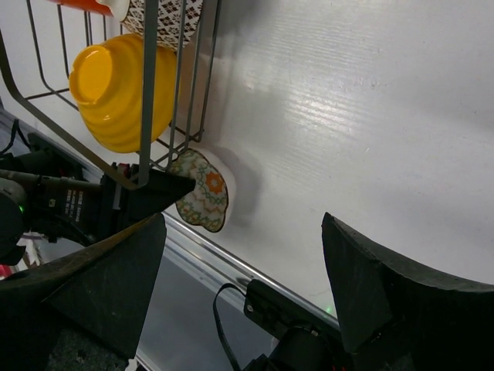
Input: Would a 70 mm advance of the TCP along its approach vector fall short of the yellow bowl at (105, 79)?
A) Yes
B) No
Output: A)
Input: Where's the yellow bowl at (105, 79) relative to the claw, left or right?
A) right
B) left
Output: B)
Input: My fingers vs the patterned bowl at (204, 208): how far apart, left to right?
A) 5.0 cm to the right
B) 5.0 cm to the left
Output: B)
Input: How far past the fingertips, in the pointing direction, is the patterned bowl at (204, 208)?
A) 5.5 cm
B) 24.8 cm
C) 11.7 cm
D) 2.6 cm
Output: C)
